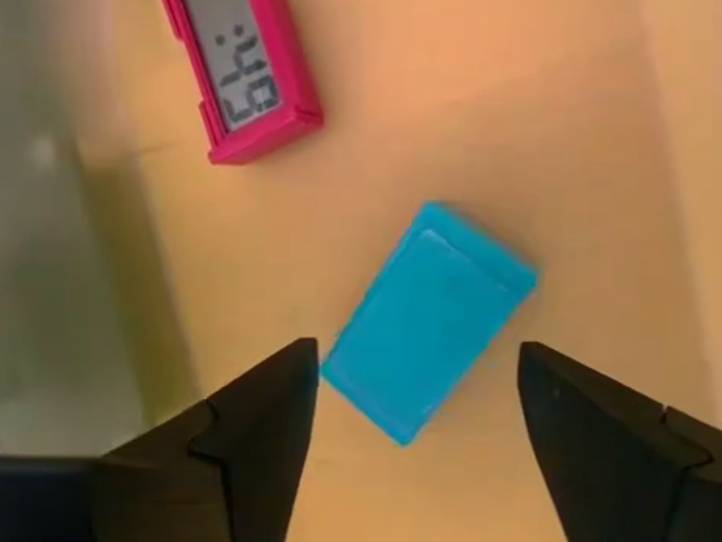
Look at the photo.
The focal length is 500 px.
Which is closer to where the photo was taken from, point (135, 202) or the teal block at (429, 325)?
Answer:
teal block at (429, 325)
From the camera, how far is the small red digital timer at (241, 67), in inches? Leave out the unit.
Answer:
5.9
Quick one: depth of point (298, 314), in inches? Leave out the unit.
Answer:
6.6
